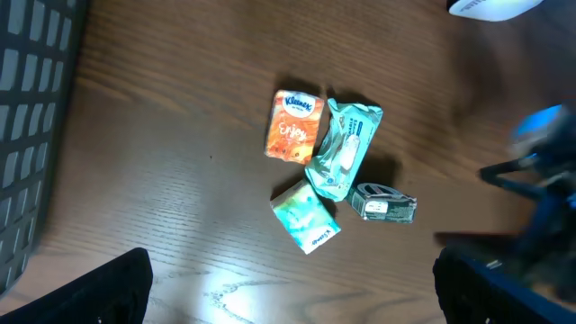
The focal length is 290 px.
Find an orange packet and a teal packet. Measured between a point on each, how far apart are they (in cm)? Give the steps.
Orange packet: at (297, 109), depth ≈ 31.3 cm
Teal packet: at (333, 166), depth ≈ 32.9 cm
Gap across the image ≈ 7.4 cm
Depth gap = 32.9 - 31.3 = 1.6 cm
Total distance = sqrt(gap across the image^2 + depth gap^2) = sqrt(7.4^2 + 1.6^2) = 7.6 cm
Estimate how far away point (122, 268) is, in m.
0.08
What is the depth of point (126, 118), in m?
0.31
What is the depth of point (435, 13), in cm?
35.3
